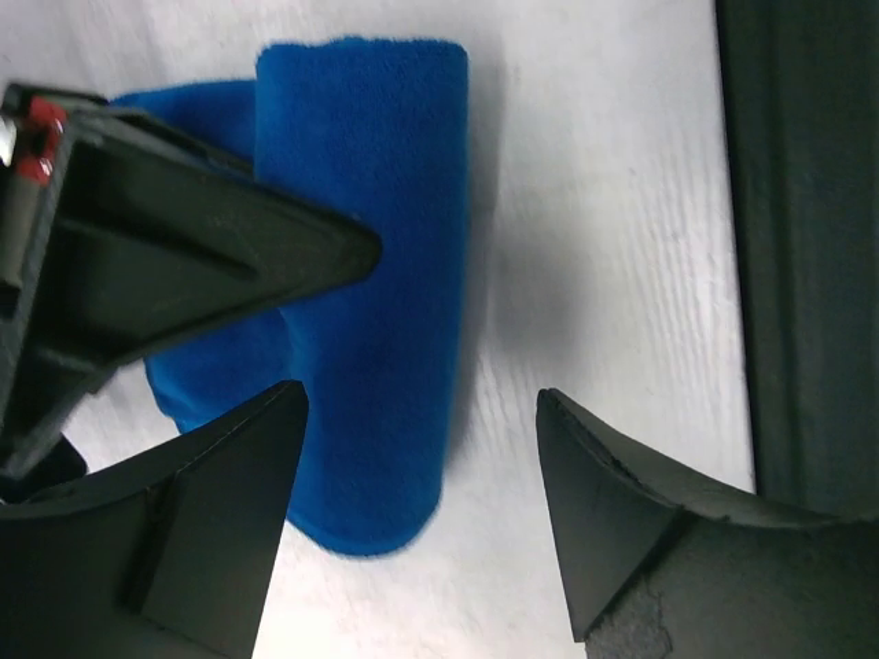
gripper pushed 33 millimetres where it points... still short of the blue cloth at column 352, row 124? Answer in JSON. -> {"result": true}
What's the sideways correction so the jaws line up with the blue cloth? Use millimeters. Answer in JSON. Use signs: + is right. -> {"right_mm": -19}
